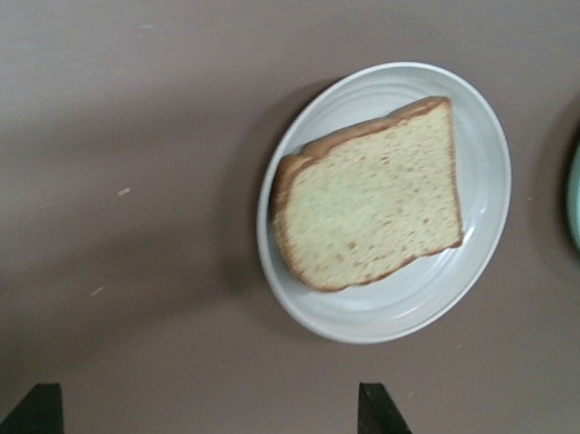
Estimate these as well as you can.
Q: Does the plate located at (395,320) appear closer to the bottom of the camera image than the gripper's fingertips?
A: no
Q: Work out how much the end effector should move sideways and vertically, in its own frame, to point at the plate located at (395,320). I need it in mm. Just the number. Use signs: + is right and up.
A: [126, -47]
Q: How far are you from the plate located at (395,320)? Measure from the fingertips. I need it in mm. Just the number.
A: 253
